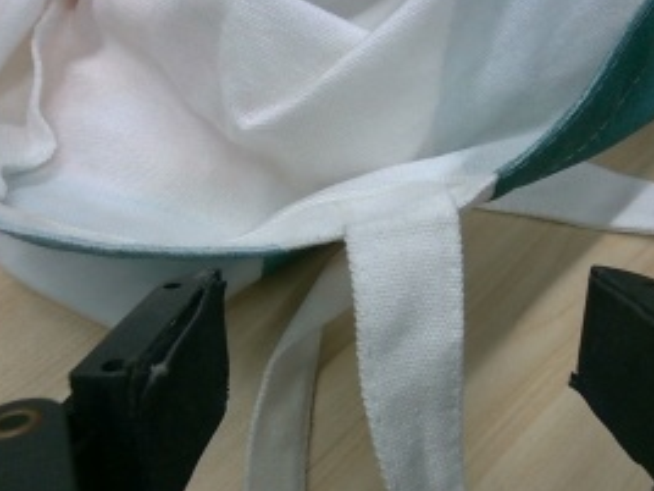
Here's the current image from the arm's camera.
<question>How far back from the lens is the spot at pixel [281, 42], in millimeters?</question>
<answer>136 millimetres.</answer>
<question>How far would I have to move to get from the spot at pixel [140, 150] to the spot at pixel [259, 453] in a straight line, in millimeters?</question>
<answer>98 millimetres.</answer>
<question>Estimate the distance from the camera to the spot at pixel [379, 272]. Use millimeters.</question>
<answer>106 millimetres.</answer>
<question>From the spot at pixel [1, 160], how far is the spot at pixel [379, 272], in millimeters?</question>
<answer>124 millimetres.</answer>
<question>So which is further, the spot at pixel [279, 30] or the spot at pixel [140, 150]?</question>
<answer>The spot at pixel [140, 150].</answer>
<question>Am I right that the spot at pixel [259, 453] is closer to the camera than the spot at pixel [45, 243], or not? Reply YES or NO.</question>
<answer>NO.</answer>
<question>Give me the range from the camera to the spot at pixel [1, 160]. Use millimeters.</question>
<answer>162 millimetres.</answer>
